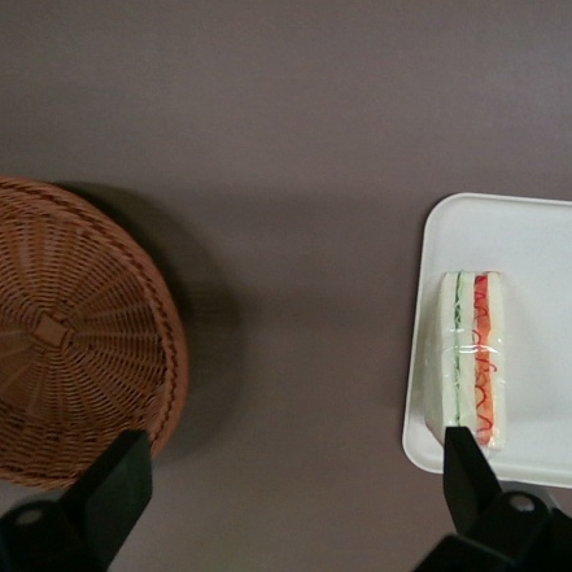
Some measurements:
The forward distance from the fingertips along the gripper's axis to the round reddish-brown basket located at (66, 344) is 0.301 m.
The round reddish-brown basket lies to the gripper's left.
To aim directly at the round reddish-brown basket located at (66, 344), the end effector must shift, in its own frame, down.
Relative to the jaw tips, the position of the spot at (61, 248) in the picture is higher.
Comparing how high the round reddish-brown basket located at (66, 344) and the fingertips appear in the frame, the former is higher.
